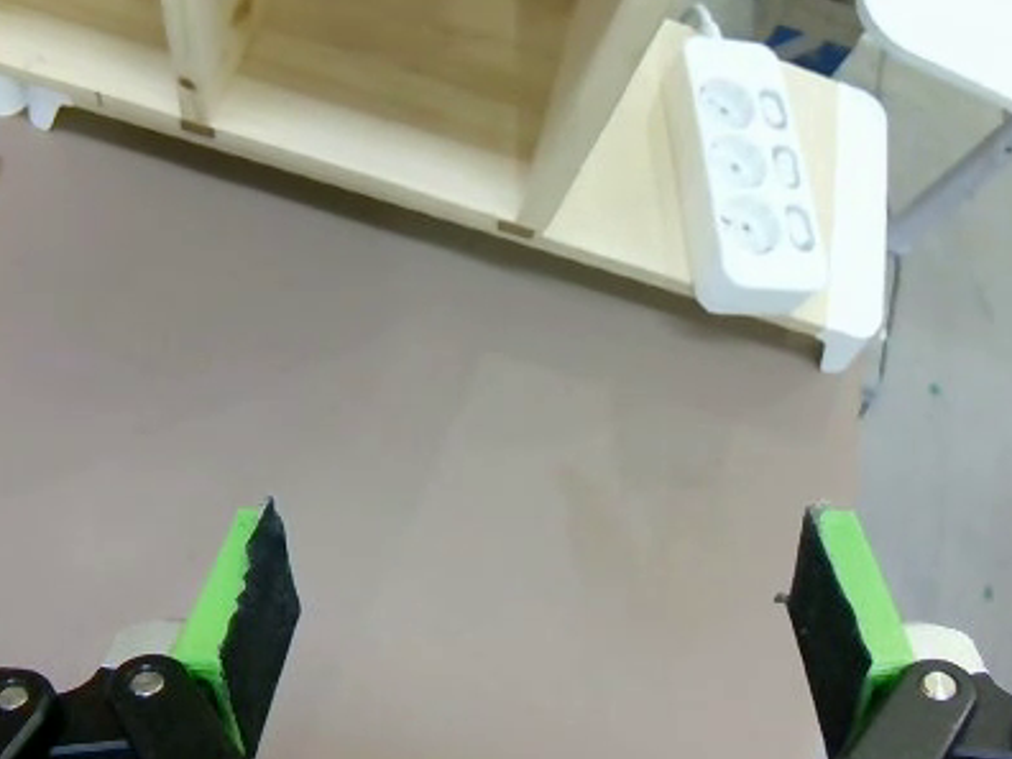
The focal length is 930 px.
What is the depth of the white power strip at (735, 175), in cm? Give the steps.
True span ≈ 7.9 cm
Endpoints: (679, 185), (803, 164)
Span in pixels = √((803 - 679)² + (185 - 164)²) = 126 px
Depth = focal length × true span / span in pixels = 930 × 7.9 / 126 = 58.3 cm
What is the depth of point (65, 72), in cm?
49.4
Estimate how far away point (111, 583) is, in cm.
45.3
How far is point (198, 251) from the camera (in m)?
0.540
